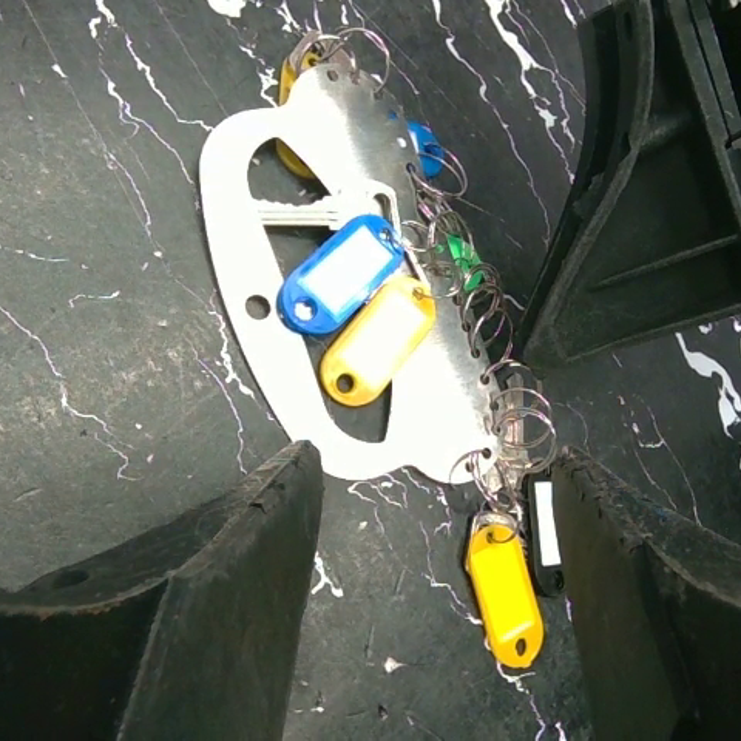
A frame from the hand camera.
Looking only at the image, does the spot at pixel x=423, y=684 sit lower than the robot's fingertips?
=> yes
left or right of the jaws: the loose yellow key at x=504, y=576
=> right
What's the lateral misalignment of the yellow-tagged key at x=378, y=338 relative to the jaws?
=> 19 mm left
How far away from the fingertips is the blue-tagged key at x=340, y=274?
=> roughly 85 mm
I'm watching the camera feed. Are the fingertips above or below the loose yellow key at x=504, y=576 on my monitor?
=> above
